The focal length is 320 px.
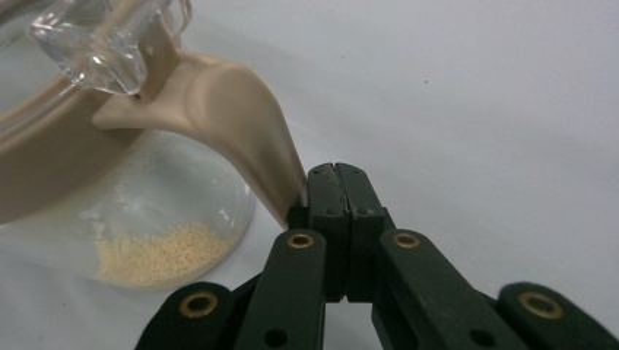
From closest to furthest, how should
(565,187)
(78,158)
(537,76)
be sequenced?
(78,158) → (565,187) → (537,76)

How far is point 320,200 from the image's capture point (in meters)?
0.080

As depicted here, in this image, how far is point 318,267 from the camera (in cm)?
6.0

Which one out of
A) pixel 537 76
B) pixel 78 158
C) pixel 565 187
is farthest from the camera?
pixel 537 76

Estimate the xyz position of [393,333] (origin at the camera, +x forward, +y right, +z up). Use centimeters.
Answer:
(6.6, 1.8, -3.3)

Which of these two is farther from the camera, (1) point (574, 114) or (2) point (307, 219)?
(1) point (574, 114)

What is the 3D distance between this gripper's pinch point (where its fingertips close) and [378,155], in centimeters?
4.6

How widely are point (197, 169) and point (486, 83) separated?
0.501ft

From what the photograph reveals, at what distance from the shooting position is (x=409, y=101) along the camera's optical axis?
0.162 metres

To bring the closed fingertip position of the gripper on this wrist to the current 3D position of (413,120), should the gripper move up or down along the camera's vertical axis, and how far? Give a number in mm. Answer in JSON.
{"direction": "up", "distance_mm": 33}

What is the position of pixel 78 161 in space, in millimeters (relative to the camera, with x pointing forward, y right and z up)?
(61, -44, 3)

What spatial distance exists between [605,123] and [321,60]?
13.9 cm

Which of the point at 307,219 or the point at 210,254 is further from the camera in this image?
the point at 210,254

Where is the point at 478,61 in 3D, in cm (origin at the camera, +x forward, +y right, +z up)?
(16.9, 9.1, 6.0)

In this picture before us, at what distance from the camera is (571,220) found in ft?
0.400

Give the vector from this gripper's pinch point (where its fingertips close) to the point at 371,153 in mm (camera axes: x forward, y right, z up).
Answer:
(37, 21, 16)

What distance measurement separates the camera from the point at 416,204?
134 millimetres

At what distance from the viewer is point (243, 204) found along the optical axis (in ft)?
0.477

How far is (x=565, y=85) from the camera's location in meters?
0.154

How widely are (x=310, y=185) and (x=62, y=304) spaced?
0.127m

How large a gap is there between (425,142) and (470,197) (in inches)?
1.28

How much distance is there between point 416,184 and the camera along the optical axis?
0.139 metres

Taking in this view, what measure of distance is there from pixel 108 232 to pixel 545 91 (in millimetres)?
220

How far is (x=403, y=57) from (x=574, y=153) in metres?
0.094

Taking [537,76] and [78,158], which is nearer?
[78,158]

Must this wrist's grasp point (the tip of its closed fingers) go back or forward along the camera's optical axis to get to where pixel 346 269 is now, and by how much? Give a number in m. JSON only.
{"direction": "back", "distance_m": 0.036}

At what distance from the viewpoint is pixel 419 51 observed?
17.9cm
